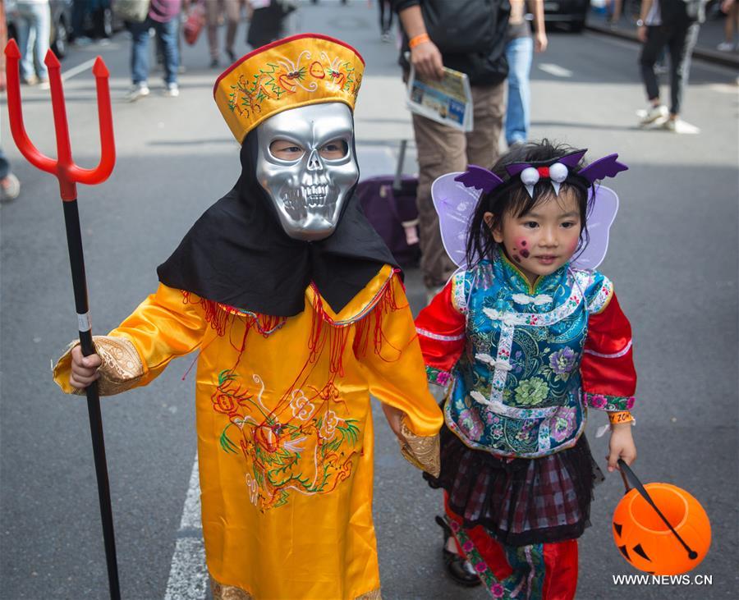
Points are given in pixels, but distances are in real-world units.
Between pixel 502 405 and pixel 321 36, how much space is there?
1073 mm

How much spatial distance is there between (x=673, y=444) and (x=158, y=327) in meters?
2.45

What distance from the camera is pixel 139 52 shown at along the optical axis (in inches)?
415

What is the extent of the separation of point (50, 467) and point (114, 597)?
130cm

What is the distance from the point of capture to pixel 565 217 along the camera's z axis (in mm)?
2248

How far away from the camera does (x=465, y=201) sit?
97.3 inches

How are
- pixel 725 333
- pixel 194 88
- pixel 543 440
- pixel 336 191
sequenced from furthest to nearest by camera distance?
pixel 194 88, pixel 725 333, pixel 543 440, pixel 336 191

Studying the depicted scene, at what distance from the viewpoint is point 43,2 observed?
1040cm

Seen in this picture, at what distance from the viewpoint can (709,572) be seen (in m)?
2.93

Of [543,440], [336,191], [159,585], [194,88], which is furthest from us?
[194,88]

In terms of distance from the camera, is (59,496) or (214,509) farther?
(59,496)

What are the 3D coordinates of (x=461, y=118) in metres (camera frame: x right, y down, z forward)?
(0.43, -0.84, 4.09)

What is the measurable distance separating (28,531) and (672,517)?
2182 mm

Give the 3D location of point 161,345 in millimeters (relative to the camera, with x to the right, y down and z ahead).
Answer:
(-505, 110, 2135)

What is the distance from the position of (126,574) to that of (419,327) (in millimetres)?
1346

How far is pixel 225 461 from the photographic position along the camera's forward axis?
2.22m

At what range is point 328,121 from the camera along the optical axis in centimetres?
200

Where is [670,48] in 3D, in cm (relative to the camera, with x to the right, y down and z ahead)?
(299, -250, 873)

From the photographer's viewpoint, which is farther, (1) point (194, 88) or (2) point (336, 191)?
(1) point (194, 88)

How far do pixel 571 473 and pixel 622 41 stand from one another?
18629 mm

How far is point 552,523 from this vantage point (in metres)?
2.40

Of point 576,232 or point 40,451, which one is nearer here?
point 576,232

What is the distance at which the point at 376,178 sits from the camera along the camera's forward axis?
17.1 ft
